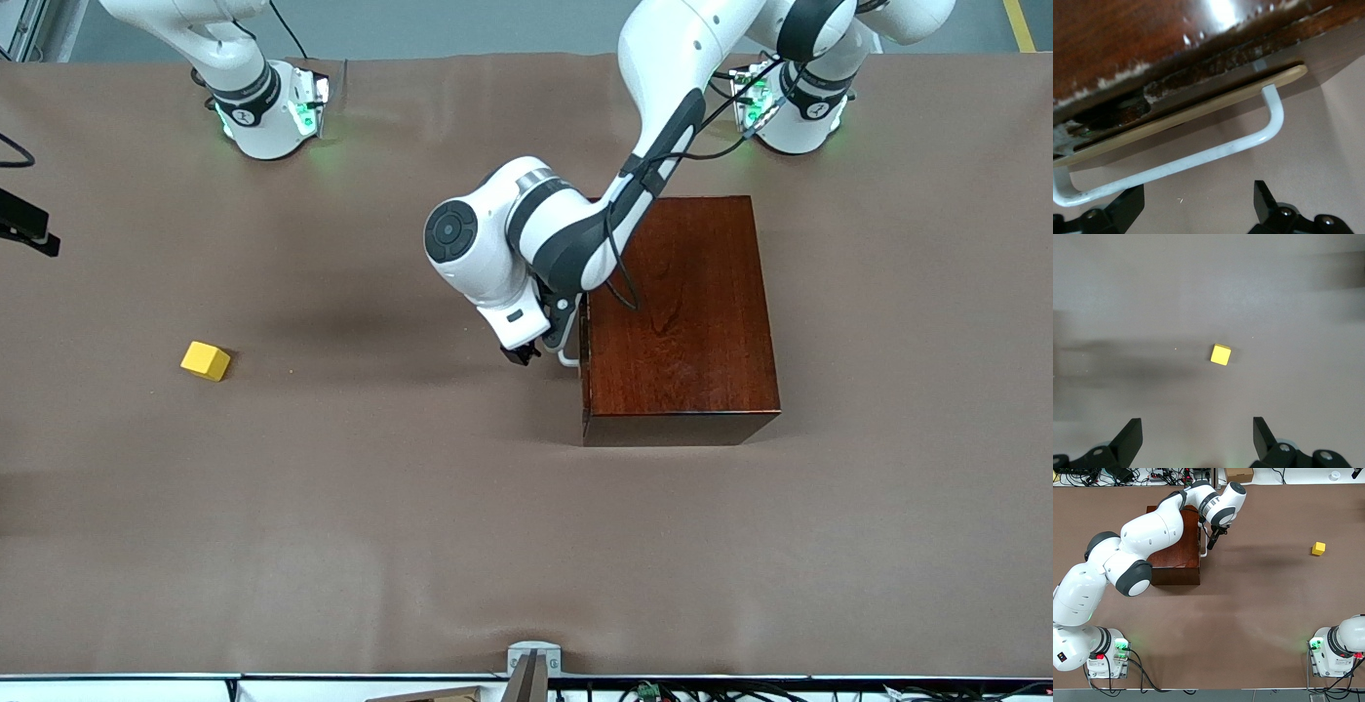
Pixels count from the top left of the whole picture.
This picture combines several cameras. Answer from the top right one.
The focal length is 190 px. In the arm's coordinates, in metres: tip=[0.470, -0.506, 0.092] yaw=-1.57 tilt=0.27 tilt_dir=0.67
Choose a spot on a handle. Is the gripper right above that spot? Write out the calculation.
Handle: at (1199, 158)
Where the gripper would land: (1216, 172)
Offset right in the picture ≈ 0.015 m (measured parallel to the ground, though from here the point appears left of the landing spot)
Offset up in the picture ≈ 0.032 m
Picture right, in the arm's axes = (cos(yaw), sin(yaw)) = (cos(-1.57), sin(-1.57)) = (0.001, -1.000)
Picture up, in the arm's axes = (-sin(yaw), cos(yaw)) = (1.000, 0.001)
Move = offset right · picture right + offset up · picture up = 0.015 · (0.001, -1.000) + 0.032 · (1.000, 0.001) = (0.032, -0.015) m
Target = tip + move = (0.470, -0.506) + (0.032, -0.015) = (0.502, -0.521) m
Distance to move = √(0.032² + (-0.015)²) = 0.035 m
Lined up (within 0.02 m)? 0.035 ≥ 0.02, so no
